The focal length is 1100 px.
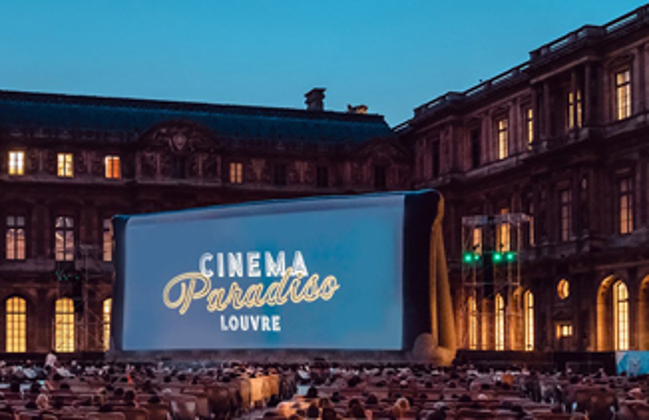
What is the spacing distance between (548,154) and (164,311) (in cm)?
2441

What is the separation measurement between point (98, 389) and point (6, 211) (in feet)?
117

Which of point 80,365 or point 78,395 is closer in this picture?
point 78,395

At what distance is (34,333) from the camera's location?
5711 cm

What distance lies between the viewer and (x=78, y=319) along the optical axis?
5735 cm

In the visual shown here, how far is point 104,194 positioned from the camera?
59.5 meters

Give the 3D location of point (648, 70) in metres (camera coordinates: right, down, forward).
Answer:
(13.20, -5.68, 47.24)

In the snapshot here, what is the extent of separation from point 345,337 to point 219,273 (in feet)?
14.4

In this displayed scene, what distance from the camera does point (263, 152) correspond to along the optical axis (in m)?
63.1

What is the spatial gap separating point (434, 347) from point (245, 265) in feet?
19.5

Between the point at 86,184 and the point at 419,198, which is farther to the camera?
the point at 86,184

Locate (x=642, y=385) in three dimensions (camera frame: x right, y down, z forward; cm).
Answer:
(717, 399, 2572)

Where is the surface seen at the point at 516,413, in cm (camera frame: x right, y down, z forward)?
(311, 331, 1825)

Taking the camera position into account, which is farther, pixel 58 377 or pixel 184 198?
pixel 184 198

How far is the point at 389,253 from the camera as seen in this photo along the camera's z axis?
30.1 m

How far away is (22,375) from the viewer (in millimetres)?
35291

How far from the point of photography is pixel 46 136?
58.8 metres

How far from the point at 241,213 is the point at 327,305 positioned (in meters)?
4.04

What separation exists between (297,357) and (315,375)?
20.0 ft

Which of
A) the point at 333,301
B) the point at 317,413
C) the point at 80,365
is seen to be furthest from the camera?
the point at 80,365

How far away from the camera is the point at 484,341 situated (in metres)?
57.1

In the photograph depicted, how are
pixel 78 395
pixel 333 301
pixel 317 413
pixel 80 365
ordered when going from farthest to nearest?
pixel 80 365
pixel 333 301
pixel 78 395
pixel 317 413

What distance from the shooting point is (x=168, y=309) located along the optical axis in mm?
32626
